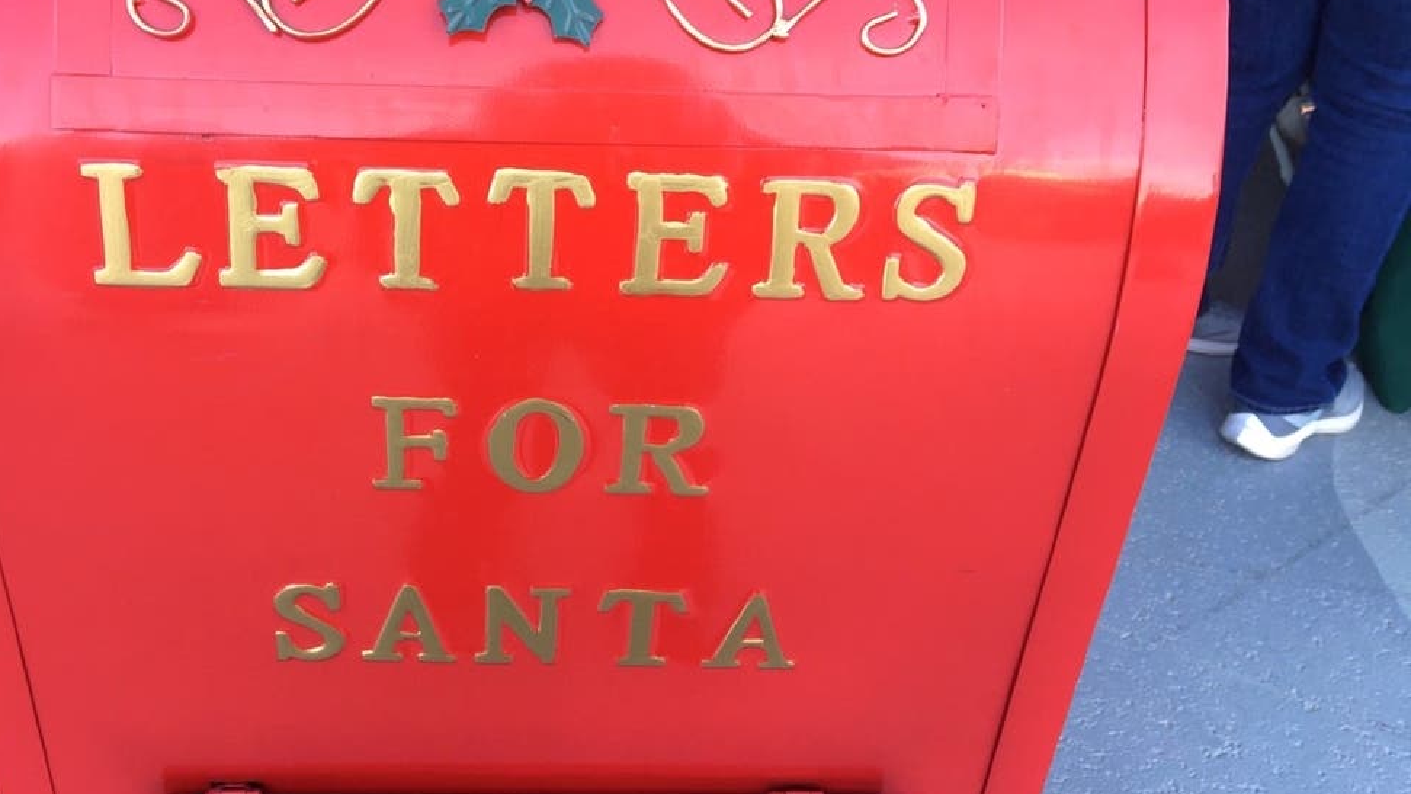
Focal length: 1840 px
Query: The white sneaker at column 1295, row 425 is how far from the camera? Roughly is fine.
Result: 2.8 m
